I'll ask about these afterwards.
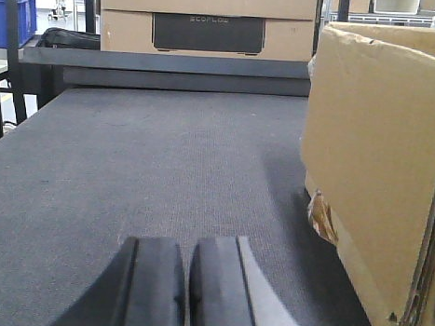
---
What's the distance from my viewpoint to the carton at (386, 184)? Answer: The depth of the carton at (386, 184) is 313 mm.
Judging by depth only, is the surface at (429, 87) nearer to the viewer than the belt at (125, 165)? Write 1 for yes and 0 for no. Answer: 1
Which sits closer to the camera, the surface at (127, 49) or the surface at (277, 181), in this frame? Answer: Looking at the surface at (127, 49) and the surface at (277, 181), the camera sits closer to the surface at (277, 181).
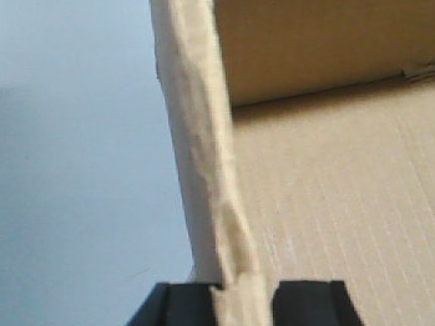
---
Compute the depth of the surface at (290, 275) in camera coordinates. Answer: Relative to the camera, the surface at (290, 275) sits at a depth of 300 mm.
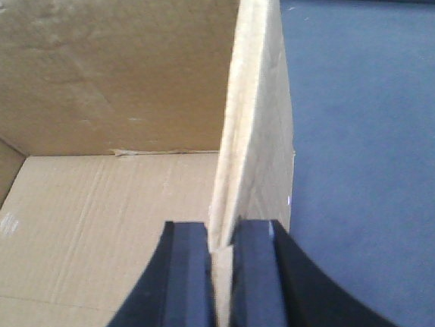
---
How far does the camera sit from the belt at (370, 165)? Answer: The z-distance from the camera to the belt at (370, 165) is 583 mm.
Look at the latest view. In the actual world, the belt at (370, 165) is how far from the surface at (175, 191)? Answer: The distance separating the belt at (370, 165) and the surface at (175, 191) is roughly 359 mm.
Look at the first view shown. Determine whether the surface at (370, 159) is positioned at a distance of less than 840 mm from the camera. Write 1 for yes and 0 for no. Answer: 1
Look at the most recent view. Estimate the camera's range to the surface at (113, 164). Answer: The camera is separated from the surface at (113, 164) by 404 mm.
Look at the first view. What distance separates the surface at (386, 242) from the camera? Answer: The depth of the surface at (386, 242) is 307 mm.
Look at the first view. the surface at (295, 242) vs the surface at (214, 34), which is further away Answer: When the surface at (295, 242) and the surface at (214, 34) are compared by camera distance, the farther is the surface at (214, 34).
